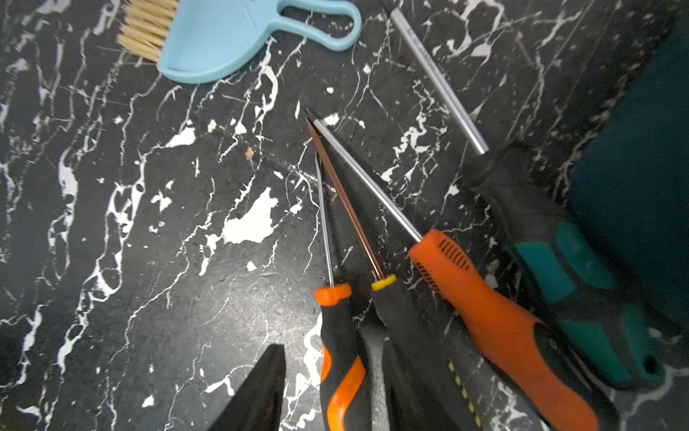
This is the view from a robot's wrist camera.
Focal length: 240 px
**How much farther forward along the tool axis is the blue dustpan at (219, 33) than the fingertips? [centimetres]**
The axial distance from the jaws to the blue dustpan at (219, 33) is 13.3cm.

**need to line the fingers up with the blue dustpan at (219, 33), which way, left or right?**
The lateral correction needed for the blue dustpan at (219, 33) is to the left.

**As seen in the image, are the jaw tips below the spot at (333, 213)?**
Yes.

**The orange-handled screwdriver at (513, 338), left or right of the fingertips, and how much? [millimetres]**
Lining my fingers up with the orange-handled screwdriver at (513, 338) takes a sideways move of 74mm right.

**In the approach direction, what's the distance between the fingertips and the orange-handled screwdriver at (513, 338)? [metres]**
Along the tool axis, the orange-handled screwdriver at (513, 338) sits beyond the tool tip by 0.007m.

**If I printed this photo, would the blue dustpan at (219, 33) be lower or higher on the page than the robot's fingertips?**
The blue dustpan at (219, 33) is higher in the photo.

